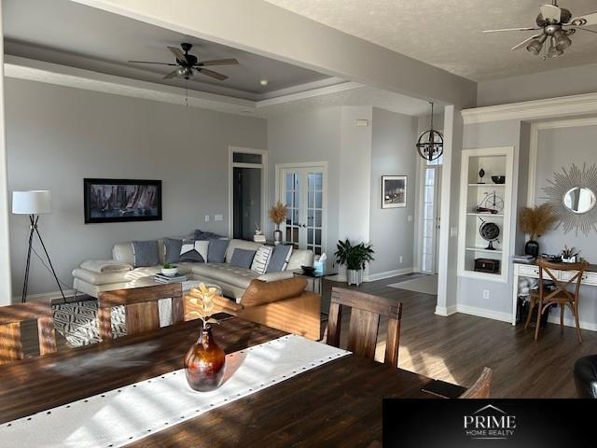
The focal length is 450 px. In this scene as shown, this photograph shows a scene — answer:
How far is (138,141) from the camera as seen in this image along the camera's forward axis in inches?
290

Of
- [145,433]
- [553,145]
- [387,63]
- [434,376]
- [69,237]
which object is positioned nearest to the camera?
[145,433]

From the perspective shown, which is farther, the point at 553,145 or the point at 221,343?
the point at 553,145

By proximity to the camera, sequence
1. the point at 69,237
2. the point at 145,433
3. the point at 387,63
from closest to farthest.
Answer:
the point at 145,433
the point at 387,63
the point at 69,237

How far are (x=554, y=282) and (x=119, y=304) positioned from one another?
4.61m

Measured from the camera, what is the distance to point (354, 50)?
4.16 metres

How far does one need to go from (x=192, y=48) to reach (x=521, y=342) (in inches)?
201

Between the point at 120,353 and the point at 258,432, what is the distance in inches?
35.7

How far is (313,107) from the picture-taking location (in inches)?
312

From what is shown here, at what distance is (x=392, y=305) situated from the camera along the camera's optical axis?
219 cm

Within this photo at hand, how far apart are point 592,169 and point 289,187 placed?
203 inches

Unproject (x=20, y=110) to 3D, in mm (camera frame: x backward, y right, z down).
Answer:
(-6148, -3838, -1562)

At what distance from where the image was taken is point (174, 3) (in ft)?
9.30

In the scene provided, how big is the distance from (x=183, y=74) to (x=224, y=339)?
416 cm

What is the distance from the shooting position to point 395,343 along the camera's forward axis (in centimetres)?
212

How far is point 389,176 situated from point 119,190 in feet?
15.3

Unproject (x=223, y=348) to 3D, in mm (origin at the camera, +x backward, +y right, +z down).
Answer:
(-2080, -350, 581)

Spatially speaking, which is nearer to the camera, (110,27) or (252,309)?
(252,309)

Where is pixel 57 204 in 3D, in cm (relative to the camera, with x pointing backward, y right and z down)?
(-654, -354, -28)

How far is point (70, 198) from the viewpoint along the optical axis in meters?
6.67

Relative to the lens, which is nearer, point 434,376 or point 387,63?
point 434,376

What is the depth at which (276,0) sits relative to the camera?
3371mm

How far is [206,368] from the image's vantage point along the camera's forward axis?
1.62 m
